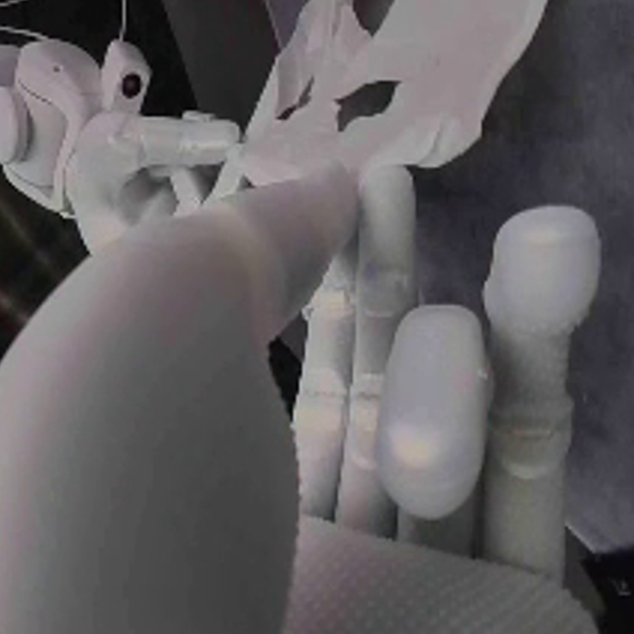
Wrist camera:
[request] I'd like the distance from the camera to the point at (512, 142).
[reply] Roughly 159 millimetres.
[request] Given 100 millimetres, is the point at (599, 351) nearer the camera than that?
[reply] No.
[request] What's the spatial distance between the point at (572, 61) and the point at (512, 142)?
[reply] It comes to 42 millimetres.
[request] how far is it the point at (551, 106) to the point at (599, 351)
[reply] 86 millimetres
[request] Guess how far the point at (551, 106) is from the lens.
[reply] Roughly 135 millimetres.
[request] Is the point at (572, 61) less than 87 millimetres from the camera?
[reply] No.
